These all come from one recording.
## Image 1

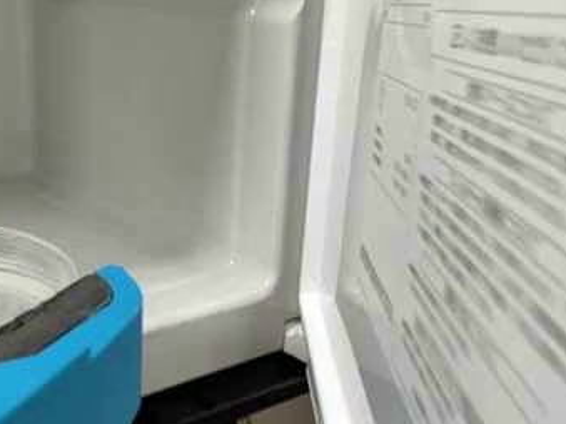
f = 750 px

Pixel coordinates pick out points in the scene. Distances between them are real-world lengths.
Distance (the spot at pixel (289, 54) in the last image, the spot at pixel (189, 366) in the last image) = 5.9 in
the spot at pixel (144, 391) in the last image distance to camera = 13.0 in
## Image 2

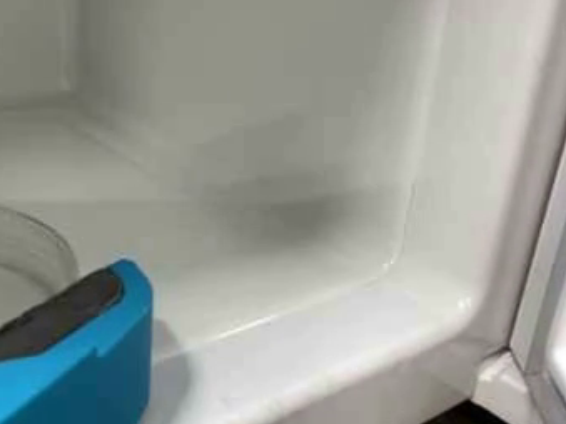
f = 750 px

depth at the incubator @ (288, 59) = 11.1 in
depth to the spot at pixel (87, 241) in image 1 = 16.9 in
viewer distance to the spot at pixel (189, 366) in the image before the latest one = 13.5 in
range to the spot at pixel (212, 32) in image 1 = 14.8 in
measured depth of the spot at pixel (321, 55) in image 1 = 13.0 in
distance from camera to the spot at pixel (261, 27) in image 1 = 13.7 in
